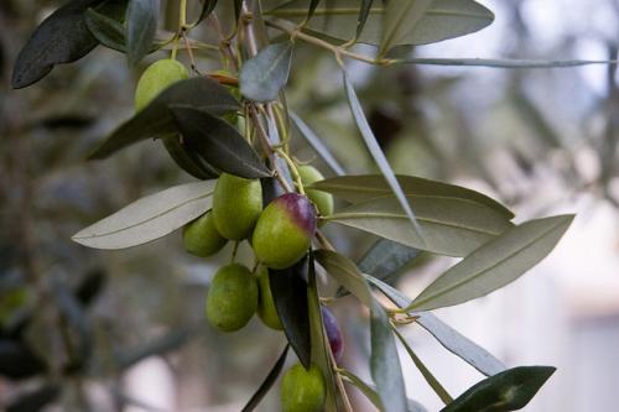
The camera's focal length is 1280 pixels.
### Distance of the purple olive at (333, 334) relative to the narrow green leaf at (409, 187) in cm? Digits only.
4.9

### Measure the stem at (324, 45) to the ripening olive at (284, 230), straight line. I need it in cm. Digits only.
6.4

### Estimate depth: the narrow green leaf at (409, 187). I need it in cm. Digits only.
35.1

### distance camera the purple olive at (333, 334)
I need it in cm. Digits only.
36.6

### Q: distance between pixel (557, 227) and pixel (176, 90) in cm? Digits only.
10.6

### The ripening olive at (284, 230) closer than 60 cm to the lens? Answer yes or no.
yes

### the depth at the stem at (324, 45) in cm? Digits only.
36.3

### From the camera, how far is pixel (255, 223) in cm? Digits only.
34.8

